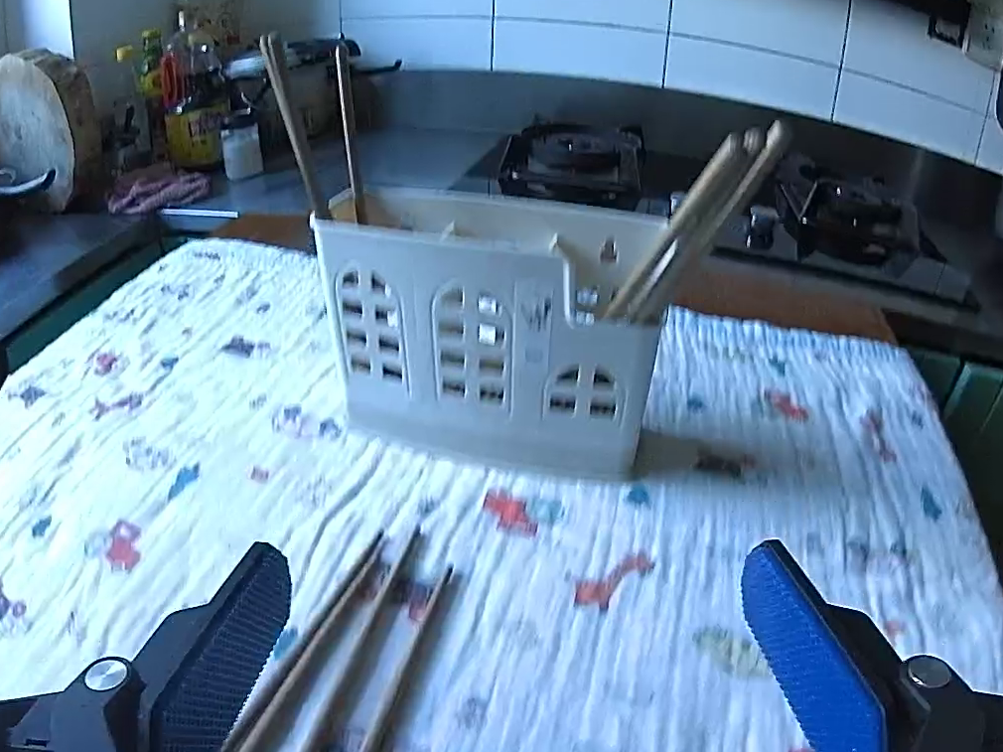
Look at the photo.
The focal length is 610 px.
The white utensil holder has a depth from the camera of 32.1 cm.
The white utensil holder is roughly 18.3 cm across.
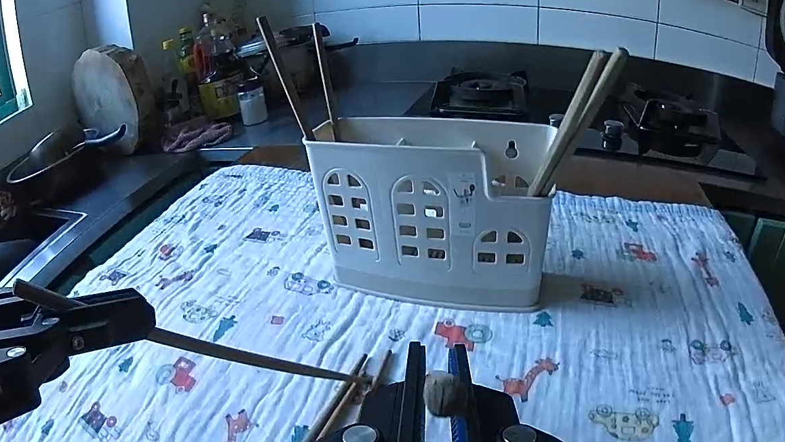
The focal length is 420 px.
The white utensil holder has a depth from the camera of 31.2 cm.
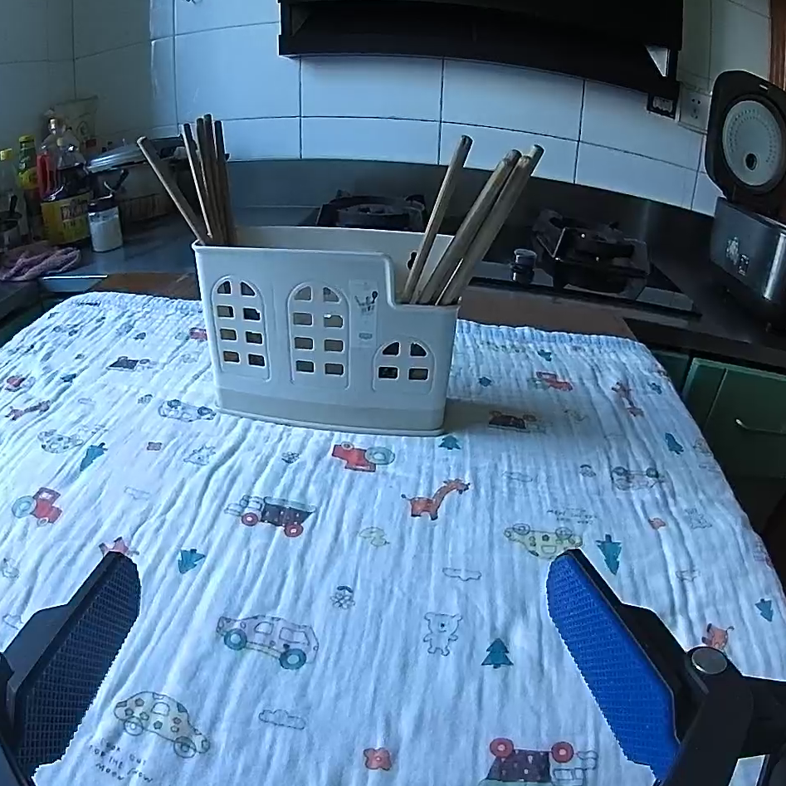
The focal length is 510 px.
The white utensil holder has a depth from the camera of 36.3 cm.
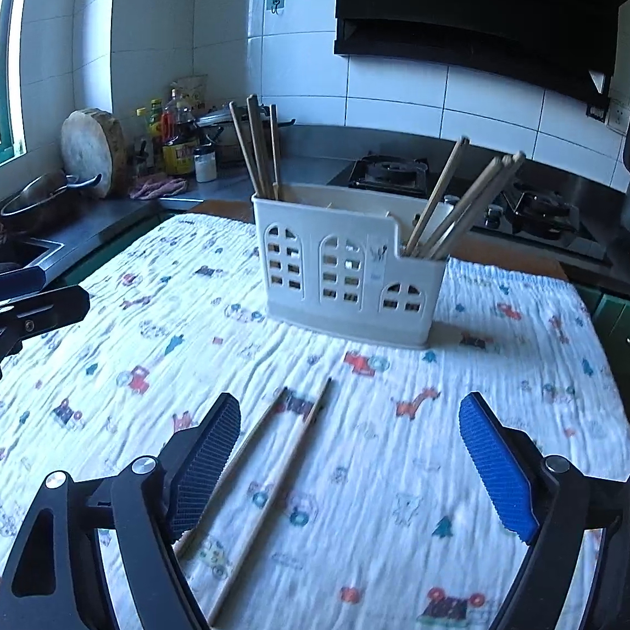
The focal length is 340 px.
The white utensil holder has a depth from the camera of 32.4 cm.
